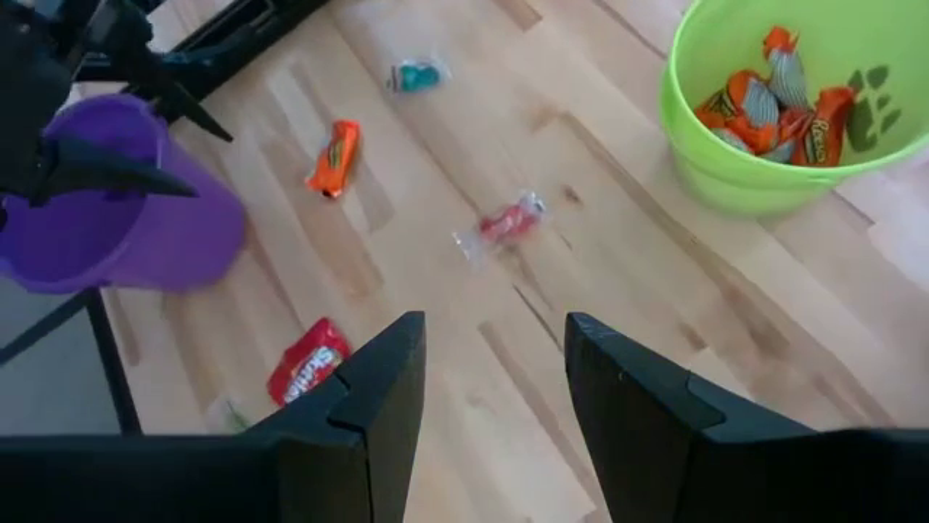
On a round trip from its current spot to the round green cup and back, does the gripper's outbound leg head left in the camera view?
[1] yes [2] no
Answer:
[2]
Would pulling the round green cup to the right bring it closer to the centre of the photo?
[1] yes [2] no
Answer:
[2]
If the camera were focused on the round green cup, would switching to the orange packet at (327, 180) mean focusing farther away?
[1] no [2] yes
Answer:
[2]
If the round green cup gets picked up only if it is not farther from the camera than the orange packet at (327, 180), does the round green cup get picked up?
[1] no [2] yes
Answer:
[2]
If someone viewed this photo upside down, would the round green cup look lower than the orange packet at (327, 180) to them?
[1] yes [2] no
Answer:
[1]
